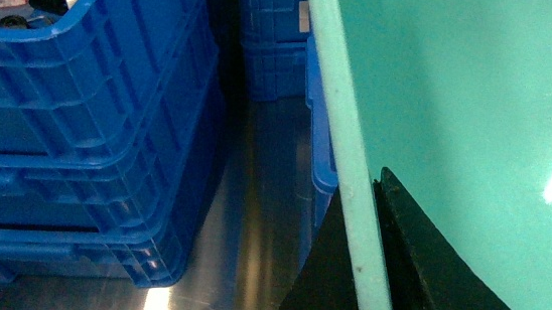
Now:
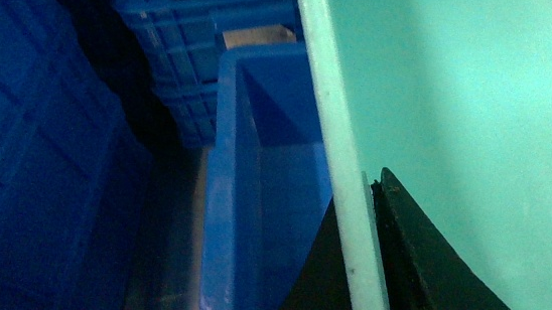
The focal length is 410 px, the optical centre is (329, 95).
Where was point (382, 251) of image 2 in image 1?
on the gripper
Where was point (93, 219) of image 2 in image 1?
[195, 116]
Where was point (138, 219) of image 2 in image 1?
[213, 142]
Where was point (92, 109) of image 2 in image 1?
[204, 42]
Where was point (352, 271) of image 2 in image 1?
on the gripper
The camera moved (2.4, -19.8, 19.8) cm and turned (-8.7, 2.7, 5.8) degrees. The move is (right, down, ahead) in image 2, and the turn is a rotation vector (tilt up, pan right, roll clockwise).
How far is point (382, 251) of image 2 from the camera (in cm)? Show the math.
Same point in image 1: it moves with the camera, so can't triangulate
Estimated depth ≈ 8.5 cm
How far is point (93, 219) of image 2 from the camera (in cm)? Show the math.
Same point in image 1: (195, 116)
Lens distortion: small
With the camera's turn undone = (195, 116) rotated by (8.7, -2.7, -5.8) degrees = (173, 68)
Disparity in y = 68 - 219 = -151 px
Pixels from centre = 68 - 95 = -27 px
Depth = (focal length * move down - pixels from centre * move ahead) / disparity = (410 * (-19.8) - (-27) * 19.8) / (-151) = (-8118 - (-534.6)) / (-151) = -7583.4 / (-151) = 50.2 cm
